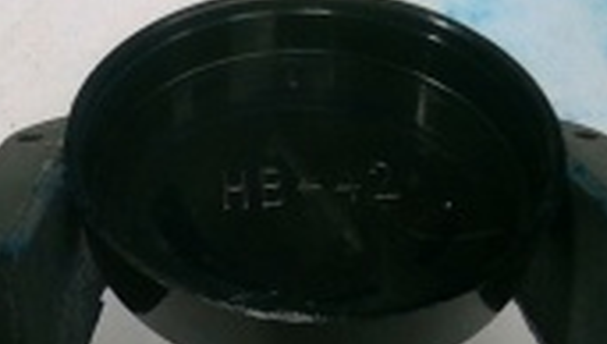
### Compute the depth of the black cap at (317, 193) in camera coordinates.
10.3 cm.

### What depth would a depth sensor at the camera report for pixel (601, 342)?
8.6 cm.

### Is pixel (12, 250) less than 3.8 cm from the camera?
No.

### Pick the farther one: pixel (147, 1) or pixel (495, 136).
Pixel (147, 1).

### camera to pixel (55, 246) distance pls
8.4 cm.

### Could you estimate how far pixel (587, 86) is from the camera?
16.1 cm.

